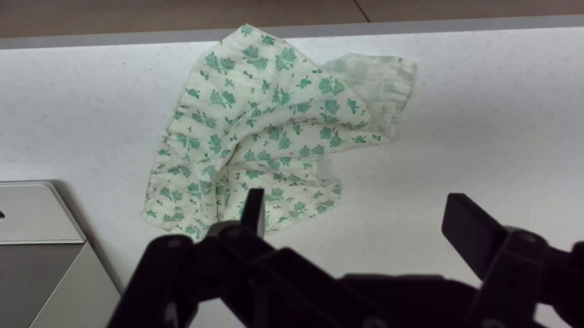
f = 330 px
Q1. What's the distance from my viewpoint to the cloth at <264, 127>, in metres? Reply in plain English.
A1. The photo places the cloth at <264, 127> at a depth of 0.34 meters.

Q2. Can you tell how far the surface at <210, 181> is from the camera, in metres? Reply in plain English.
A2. In this image, the depth of the surface at <210, 181> is roughly 0.38 meters.

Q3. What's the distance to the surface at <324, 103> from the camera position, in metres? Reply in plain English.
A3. The surface at <324, 103> has a depth from the camera of 0.31 meters.

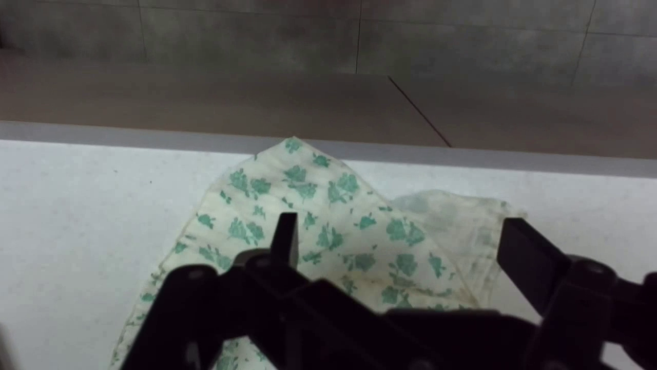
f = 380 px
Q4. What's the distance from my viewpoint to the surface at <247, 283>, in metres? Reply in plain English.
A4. The photo places the surface at <247, 283> at a depth of 0.11 meters.

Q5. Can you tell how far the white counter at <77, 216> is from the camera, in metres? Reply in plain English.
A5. In this image, the depth of the white counter at <77, 216> is roughly 0.27 meters.

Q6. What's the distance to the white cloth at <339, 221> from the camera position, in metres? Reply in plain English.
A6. The white cloth at <339, 221> has a depth from the camera of 0.26 meters.

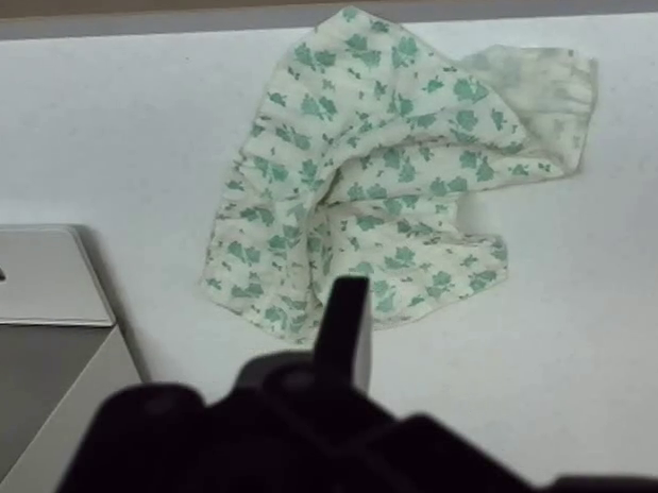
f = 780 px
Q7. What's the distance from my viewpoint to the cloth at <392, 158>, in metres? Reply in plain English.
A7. The photo places the cloth at <392, 158> at a depth of 0.54 meters.

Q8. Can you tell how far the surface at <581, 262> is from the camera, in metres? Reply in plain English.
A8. In this image, the depth of the surface at <581, 262> is roughly 0.57 meters.

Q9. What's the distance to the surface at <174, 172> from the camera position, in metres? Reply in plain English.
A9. The surface at <174, 172> has a depth from the camera of 0.61 meters.

